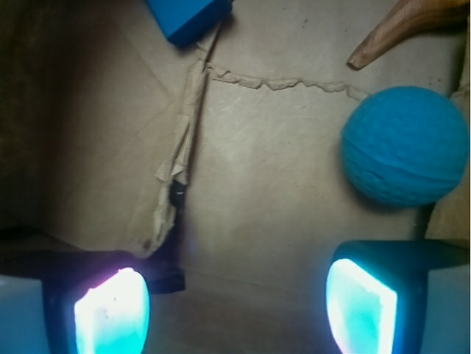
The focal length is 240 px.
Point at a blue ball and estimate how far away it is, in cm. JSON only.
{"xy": [406, 136], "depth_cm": 7.0}
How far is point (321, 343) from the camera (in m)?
0.102
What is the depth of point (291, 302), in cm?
10.4
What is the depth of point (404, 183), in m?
0.072
